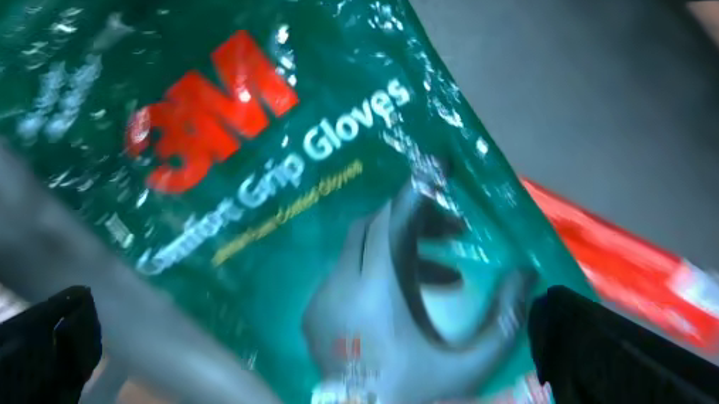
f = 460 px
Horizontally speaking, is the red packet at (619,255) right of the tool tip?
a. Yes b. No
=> a. Yes
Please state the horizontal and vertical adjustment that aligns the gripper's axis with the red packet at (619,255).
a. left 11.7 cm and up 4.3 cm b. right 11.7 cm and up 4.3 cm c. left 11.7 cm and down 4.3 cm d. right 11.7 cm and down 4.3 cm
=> d. right 11.7 cm and down 4.3 cm
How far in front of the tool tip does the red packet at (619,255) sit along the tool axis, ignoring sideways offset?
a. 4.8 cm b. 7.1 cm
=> b. 7.1 cm
